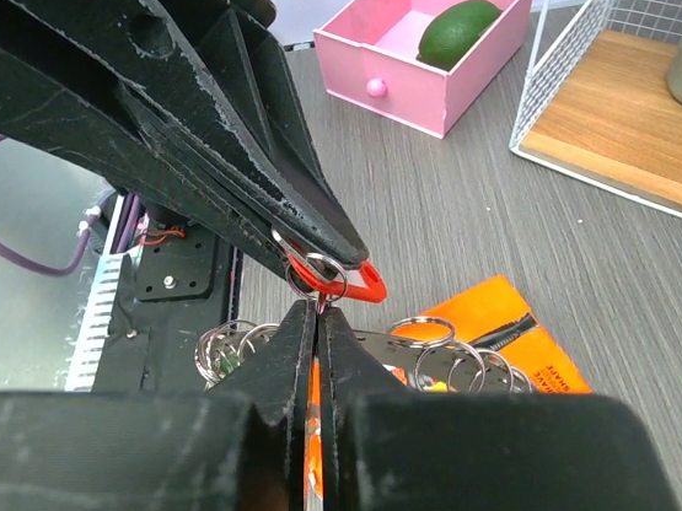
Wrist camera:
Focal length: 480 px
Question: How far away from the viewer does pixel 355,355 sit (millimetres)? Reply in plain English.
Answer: The z-distance from the camera to pixel 355,355 is 100 mm.

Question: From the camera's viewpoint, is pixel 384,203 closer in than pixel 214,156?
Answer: no

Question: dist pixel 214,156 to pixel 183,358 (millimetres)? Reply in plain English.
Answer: Pixel 183,358 lies at a distance from pixel 214,156 of about 300 mm.

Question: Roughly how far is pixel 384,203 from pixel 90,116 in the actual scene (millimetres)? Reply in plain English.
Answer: Between pixel 384,203 and pixel 90,116, the distance is 346 mm.

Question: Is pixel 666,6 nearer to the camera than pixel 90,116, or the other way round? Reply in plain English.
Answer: For pixel 90,116 versus pixel 666,6, closer to the camera is pixel 90,116.

